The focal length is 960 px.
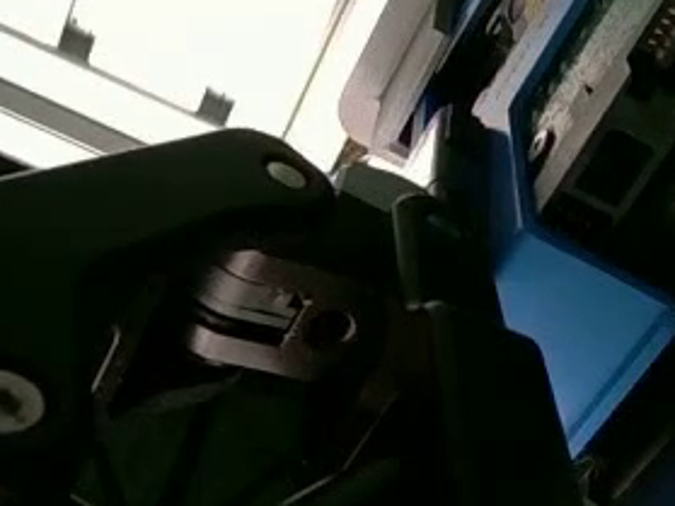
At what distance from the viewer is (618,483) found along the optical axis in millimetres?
122

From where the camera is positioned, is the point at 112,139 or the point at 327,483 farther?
the point at 112,139

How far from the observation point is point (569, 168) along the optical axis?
0.117 meters

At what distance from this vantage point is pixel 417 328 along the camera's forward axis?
0.325ft

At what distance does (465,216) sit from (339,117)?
0.452 feet

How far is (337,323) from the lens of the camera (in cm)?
11.3

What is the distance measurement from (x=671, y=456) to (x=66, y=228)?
74mm

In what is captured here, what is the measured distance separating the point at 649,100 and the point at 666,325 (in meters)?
0.028

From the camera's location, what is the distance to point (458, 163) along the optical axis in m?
0.144

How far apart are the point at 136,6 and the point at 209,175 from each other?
0.168m

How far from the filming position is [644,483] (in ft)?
0.380

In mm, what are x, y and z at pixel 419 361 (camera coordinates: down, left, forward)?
(11, -8, 95)

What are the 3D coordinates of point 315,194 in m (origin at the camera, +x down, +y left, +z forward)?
(-0.007, 0.002, 0.115)

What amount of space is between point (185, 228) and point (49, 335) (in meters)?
0.023

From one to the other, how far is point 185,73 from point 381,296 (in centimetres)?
17.0

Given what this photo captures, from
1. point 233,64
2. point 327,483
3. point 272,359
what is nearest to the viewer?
point 327,483

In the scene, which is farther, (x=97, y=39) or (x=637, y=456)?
(x=97, y=39)

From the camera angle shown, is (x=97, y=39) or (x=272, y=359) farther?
(x=97, y=39)

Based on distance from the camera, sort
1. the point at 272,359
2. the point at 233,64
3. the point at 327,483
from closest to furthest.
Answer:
the point at 327,483
the point at 272,359
the point at 233,64

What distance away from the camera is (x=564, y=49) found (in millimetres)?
143

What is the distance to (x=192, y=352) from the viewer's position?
0.359ft

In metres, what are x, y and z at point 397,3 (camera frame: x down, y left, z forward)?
(-0.064, -0.016, 0.249)

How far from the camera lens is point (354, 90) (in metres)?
0.260
